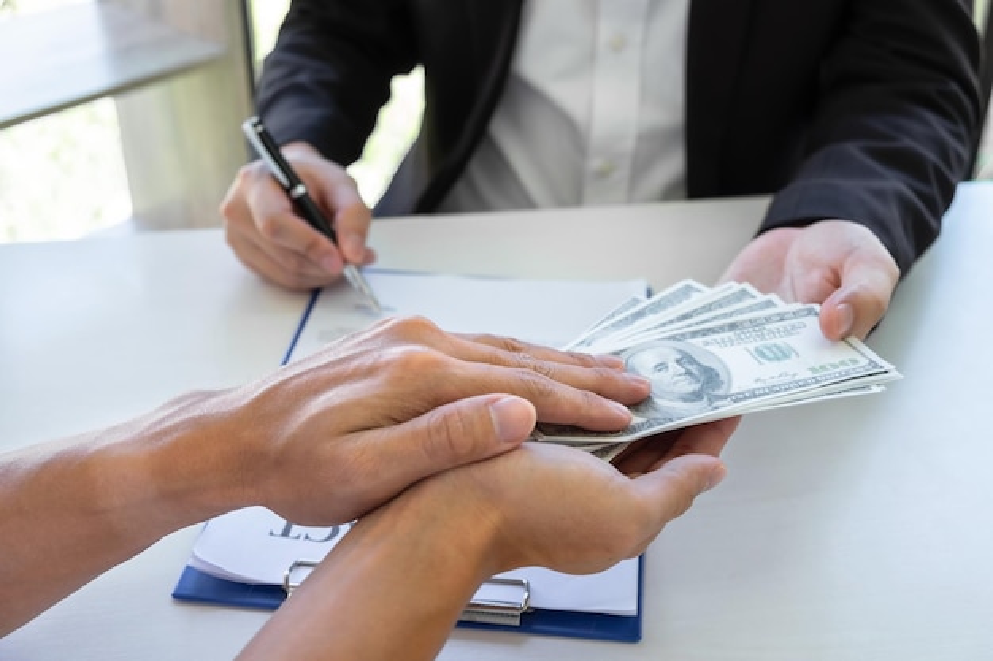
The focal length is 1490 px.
the blue clipboard near x=529, y=620 breadth ... 19.4 centimetres.
gripper opening for the black pen ... 1.0 centimetres.
required jaw opening for the us one hundred dollar bill near x=720, y=360 ... 6.3 centimetres.
